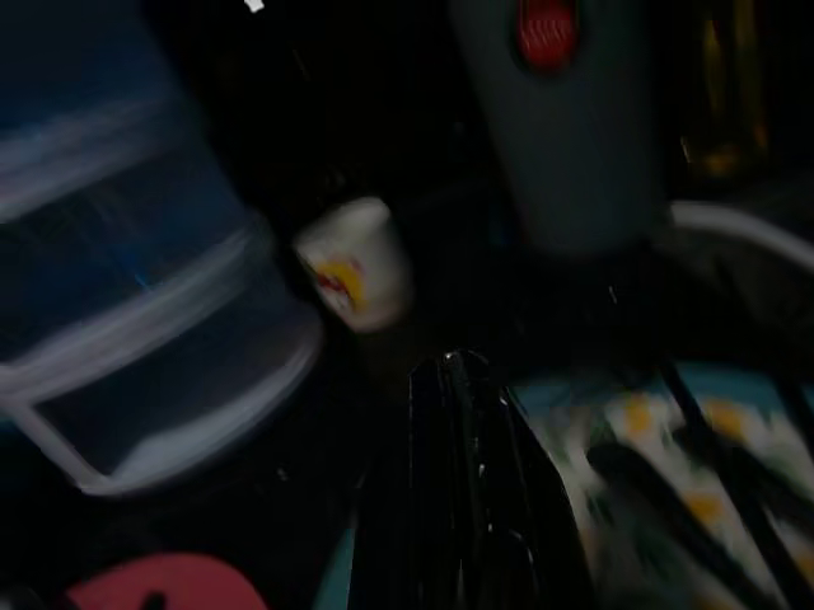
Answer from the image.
Q1. Verify: width of the white cup > 10cm? Answer in JSON.
A1. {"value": false}

Q2. The white cup — real length (centimeters)? No need to be exact. Answer in JSON.
A2. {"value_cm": 11}

Q3. The white cup at [351, 253] to the white hose at [705, 216], how far (centimeters)? No need to be exact. Answer in JSON.
A3. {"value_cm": 28}

